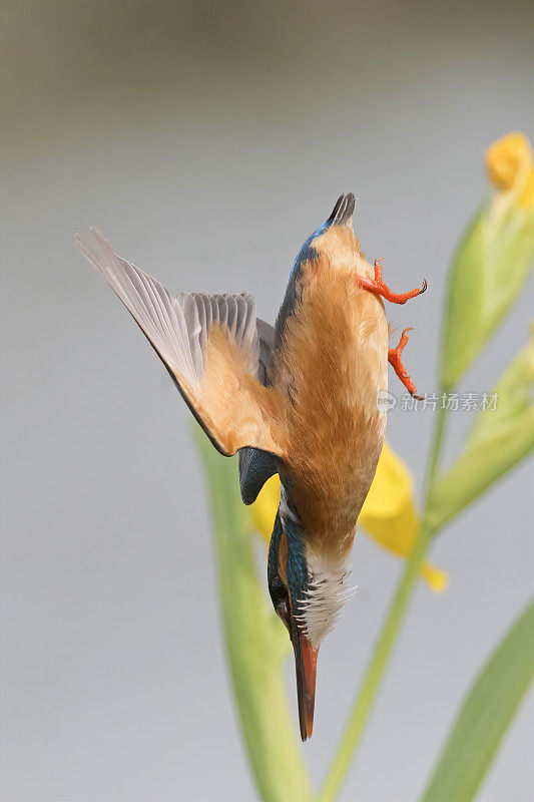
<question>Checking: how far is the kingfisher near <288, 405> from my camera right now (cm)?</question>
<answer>35.3</answer>
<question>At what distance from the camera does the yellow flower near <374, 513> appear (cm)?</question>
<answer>50.0</answer>
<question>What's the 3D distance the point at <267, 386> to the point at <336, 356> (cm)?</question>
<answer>2.5</answer>
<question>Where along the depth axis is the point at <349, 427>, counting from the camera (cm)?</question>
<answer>34.6</answer>
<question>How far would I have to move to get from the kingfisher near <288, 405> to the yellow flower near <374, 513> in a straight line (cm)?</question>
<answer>15.7</answer>
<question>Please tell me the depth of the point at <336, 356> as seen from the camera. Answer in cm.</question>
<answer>34.9</answer>
